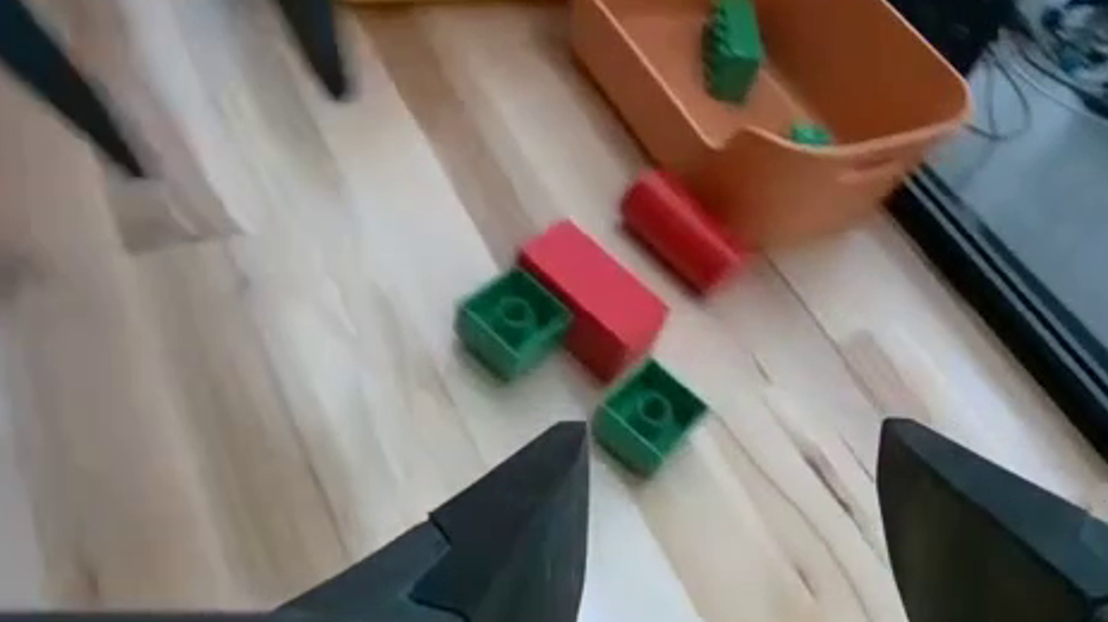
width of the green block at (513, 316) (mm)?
38

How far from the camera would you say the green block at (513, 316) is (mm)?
309

